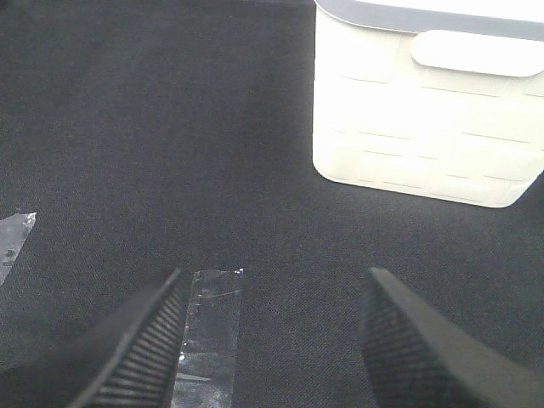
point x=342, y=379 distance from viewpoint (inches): 13.2
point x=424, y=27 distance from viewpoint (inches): 10.6
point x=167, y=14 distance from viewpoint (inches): 25.7
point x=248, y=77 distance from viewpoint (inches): 22.3
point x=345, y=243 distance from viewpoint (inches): 16.2
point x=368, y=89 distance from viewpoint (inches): 12.9
